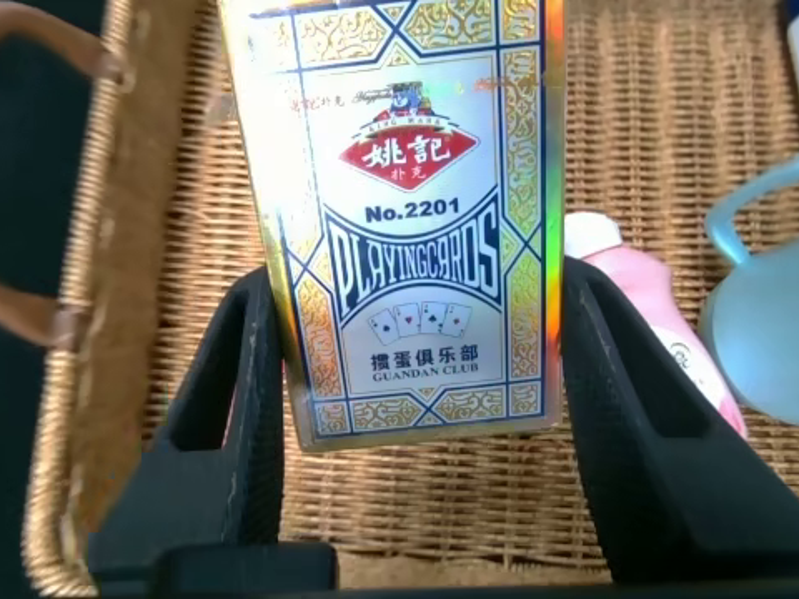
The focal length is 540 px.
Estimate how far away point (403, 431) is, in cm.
12.0
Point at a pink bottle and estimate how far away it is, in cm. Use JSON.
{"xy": [635, 268], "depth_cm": 22.7}
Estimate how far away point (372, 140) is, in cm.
9.6
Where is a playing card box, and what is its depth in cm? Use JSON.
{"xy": [401, 97], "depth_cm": 9.3}
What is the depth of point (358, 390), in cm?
11.6
